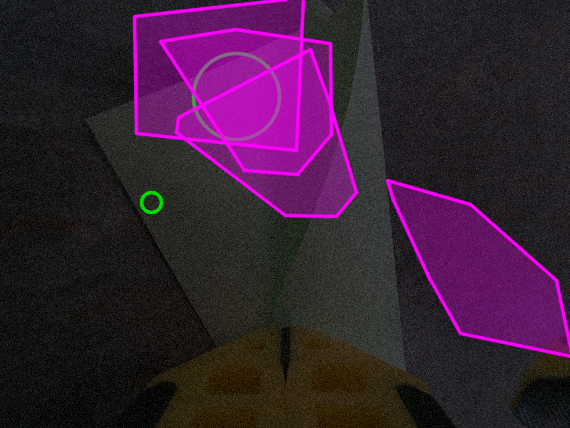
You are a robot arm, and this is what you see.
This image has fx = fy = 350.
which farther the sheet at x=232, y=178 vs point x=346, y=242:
point x=346, y=242
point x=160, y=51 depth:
7.2 cm
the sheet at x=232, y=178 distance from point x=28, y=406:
5.7 cm
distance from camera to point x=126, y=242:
7.0 cm
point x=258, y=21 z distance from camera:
8.6 cm
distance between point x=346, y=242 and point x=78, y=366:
7.4 cm
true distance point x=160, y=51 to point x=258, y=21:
2.8 cm
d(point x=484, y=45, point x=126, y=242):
18.4 cm
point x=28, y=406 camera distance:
6.2 cm
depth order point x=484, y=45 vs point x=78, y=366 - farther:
point x=484, y=45
